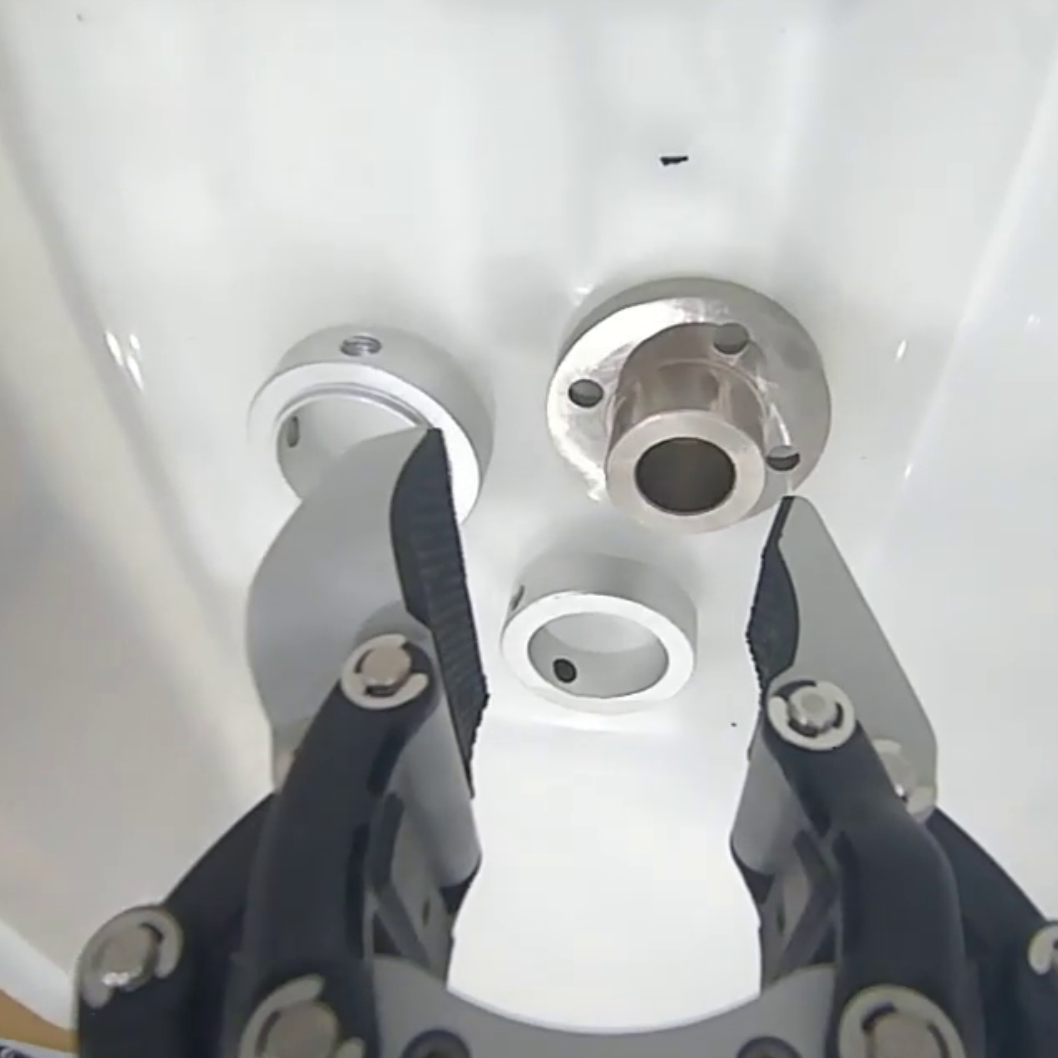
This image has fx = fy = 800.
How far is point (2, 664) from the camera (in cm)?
17.3
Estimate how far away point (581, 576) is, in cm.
19.0
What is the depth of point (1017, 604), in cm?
19.6
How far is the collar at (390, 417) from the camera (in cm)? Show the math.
Real span ~ 4.8 cm
Edges: (253, 400), (492, 431)
Span in the image = sqrt((492 - 253)**2 + (431 - 400)**2) = 241 px
Distance from the camera = focal length * real span / span in the image = 800 * 4.8 / 241 = 15.9 cm
